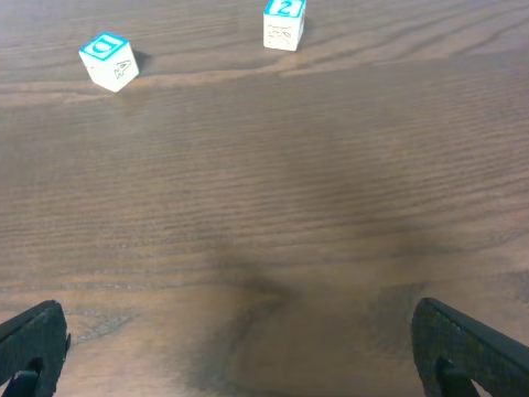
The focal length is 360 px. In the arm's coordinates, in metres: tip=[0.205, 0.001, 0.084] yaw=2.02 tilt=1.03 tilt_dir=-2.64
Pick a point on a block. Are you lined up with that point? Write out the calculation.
Block: pixel (106, 53)
Where the gripper would land, going straight down: (250, 378)
Error right in the image ≈ -0.106 m
Error up in the image ≈ 0.221 m
Image right, in the arm's axes = (cos(yaw), sin(yaw)) = (cos(2.02), sin(2.02)) = (-0.434, 0.901)
Image up, in the arm's axes = (-sin(yaw), cos(yaw)) = (-0.901, -0.434)
Move = error right · image right + error up · image up = -0.106 · (-0.434, 0.901) + 0.221 · (-0.901, -0.434) = (-0.153, -0.191) m
Target = tip + move = (0.205, 0.001) + (-0.153, -0.191) = (0.052, -0.190) m
Distance to move = √((-0.153)² + (-0.191)²) = 0.245 m
Lined up (within 0.02 m)? 0.245 ≥ 0.02, so no
